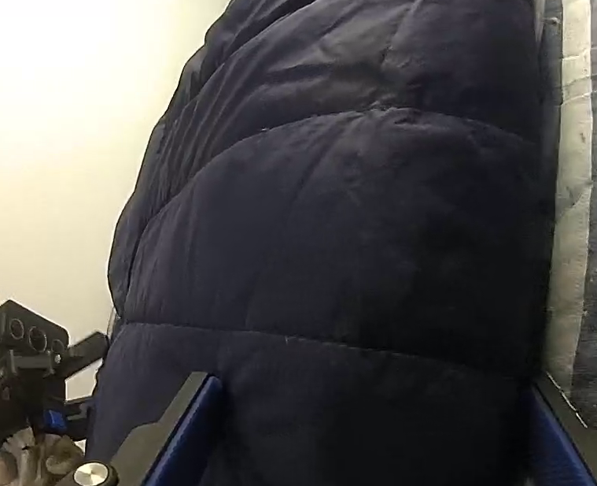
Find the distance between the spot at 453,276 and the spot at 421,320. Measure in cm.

1.3 centimeters

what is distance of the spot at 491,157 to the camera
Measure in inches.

4.6 inches

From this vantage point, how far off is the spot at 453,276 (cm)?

10.7 centimeters

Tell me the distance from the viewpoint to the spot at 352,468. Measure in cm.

9.7 centimeters

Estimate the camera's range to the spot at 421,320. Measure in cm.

10.4 centimeters

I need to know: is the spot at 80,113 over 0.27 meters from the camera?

yes

